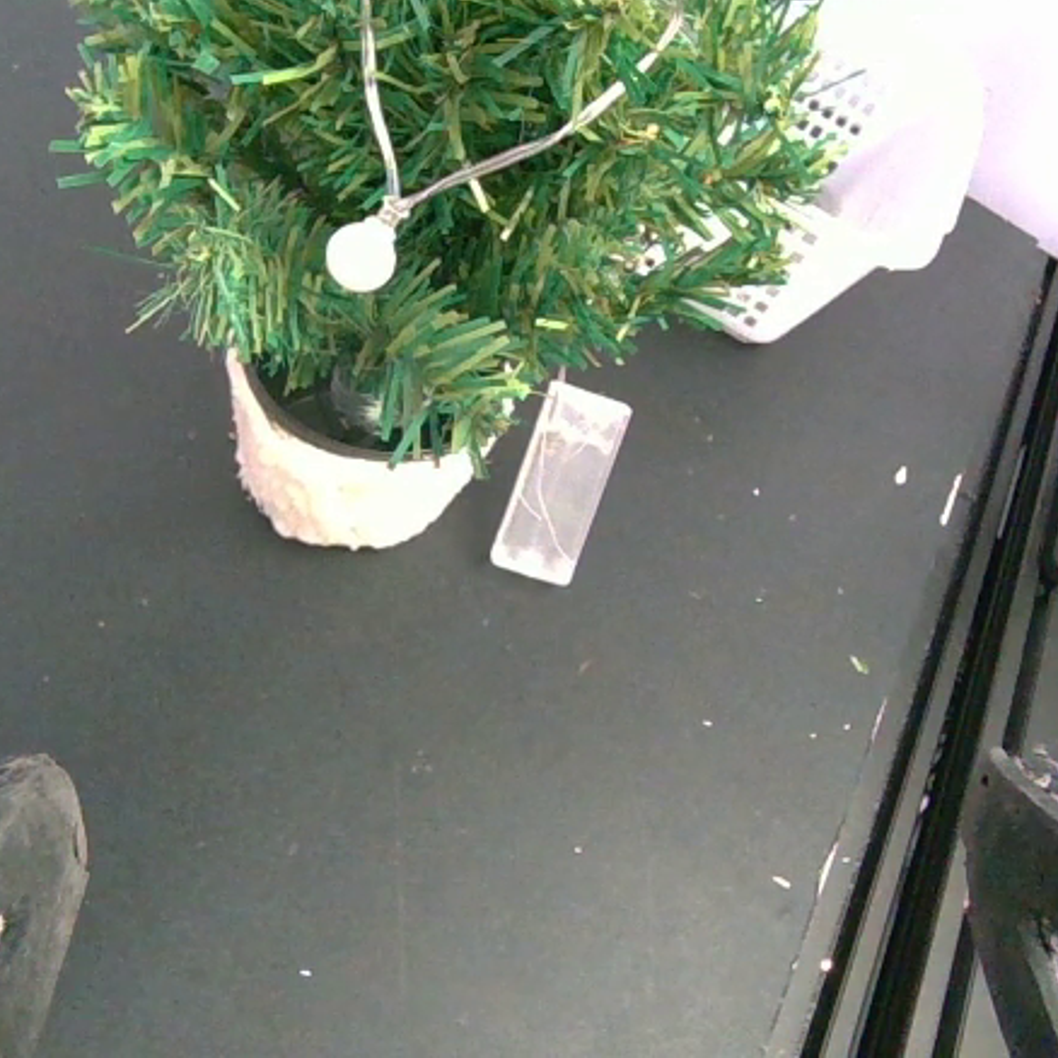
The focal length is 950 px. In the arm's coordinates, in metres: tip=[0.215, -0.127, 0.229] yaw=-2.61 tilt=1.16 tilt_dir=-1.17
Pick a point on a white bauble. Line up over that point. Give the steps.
White bauble: at (361, 254)
Where the gripper would land: below the image
Error right in the image ≈ -0.027 m
Error up in the image ≈ 0.139 m
Image right, in the arm's axes = (cos(yaw), sin(yaw)) = (cos(-2.61), sin(-2.61)) = (-0.862, -0.507)
Image up, in the arm's axes = (-sin(yaw), cos(yaw)) = (0.507, -0.862)
Move = error right · image right + error up · image up = -0.027 · (-0.862, -0.507) + 0.139 · (0.507, -0.862) = (0.094, -0.106) m
New position = tip + move = (0.215, -0.127) + (0.094, -0.106) = (0.309, -0.233) m
Length of the move = √(0.094² + (-0.106)²) = 0.142 m
Lined up before moving (within 0.02 m)? 0.142 ≥ 0.02, so no
